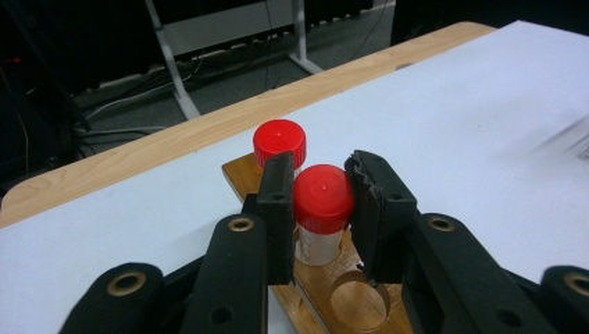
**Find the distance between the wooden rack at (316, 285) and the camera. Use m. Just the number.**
0.109

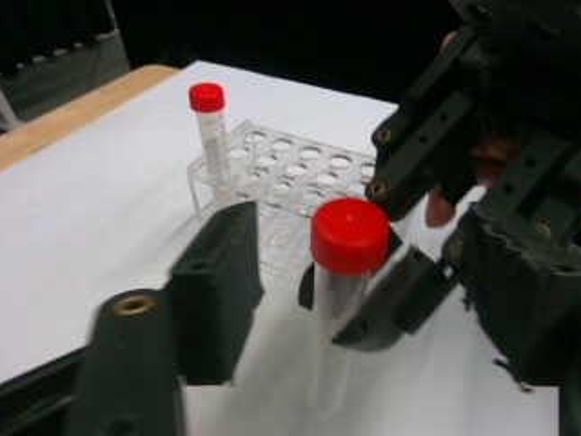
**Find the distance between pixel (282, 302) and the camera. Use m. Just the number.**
0.281

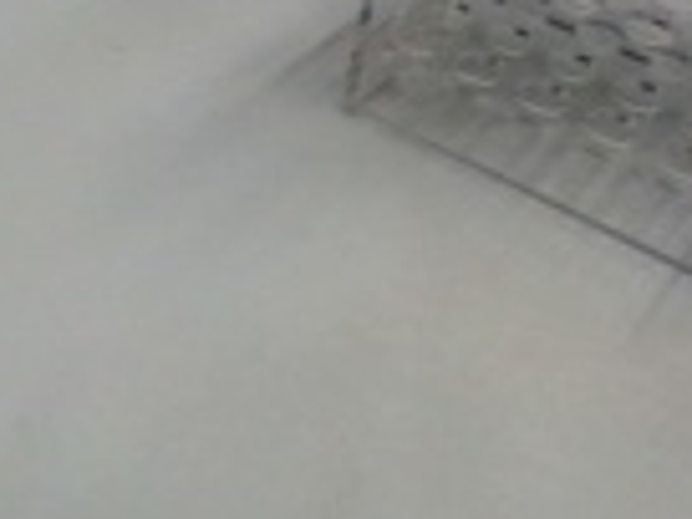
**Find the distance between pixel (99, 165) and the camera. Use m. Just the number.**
0.363

